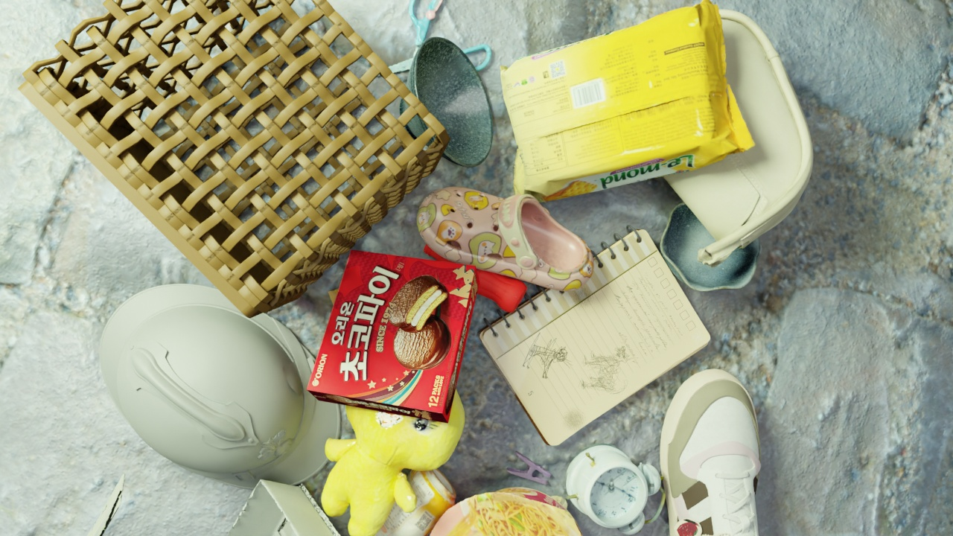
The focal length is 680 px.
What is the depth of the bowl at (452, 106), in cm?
71.8
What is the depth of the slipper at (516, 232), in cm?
71.4
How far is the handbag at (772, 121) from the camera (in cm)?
74.3
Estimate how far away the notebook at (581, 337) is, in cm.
77.1
